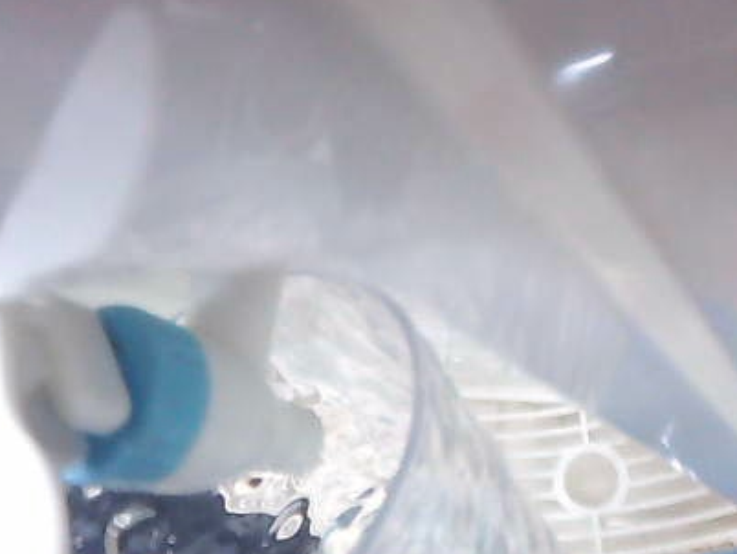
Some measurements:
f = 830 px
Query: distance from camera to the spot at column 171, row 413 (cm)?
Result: 10.6 centimetres, roughly.
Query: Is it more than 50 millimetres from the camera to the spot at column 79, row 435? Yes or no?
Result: yes
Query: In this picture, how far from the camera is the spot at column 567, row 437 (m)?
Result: 0.271 metres, roughly.
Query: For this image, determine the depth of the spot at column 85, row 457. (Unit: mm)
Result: 101 millimetres from the camera.
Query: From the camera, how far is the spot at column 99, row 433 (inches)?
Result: 4.0 inches.
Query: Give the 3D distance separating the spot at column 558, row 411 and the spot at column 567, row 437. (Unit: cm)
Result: About 0.9 centimetres, straight-line.
